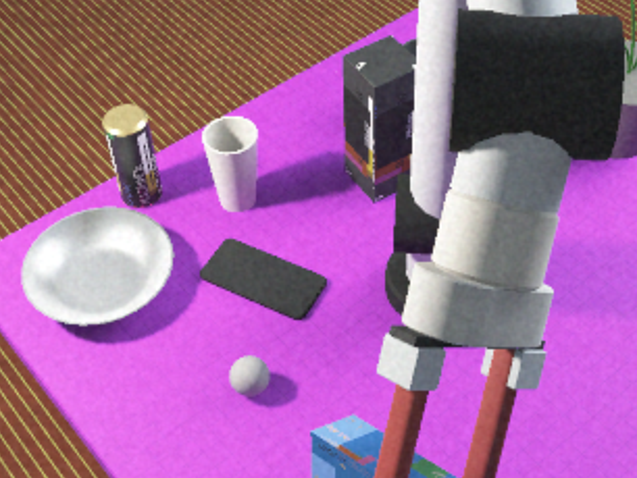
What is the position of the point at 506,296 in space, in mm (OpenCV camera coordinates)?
(109, 33, 616)

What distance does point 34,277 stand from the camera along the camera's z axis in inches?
48.55

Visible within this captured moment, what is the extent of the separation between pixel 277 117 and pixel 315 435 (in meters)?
0.780

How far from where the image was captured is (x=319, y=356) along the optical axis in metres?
1.178

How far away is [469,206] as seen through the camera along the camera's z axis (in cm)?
61.3

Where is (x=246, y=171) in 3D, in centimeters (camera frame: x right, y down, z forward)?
(-8.6, -8.1, 126.3)

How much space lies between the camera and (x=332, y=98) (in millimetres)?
1450

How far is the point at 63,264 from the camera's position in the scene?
4.150 feet

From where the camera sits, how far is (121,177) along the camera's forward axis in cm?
128.8

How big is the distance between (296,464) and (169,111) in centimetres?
166.4

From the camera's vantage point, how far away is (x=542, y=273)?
62.5 centimetres

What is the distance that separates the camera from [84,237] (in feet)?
4.209

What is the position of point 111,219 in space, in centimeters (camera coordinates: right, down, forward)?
(-25.1, -2.4, 128.6)

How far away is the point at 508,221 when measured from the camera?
0.605 metres
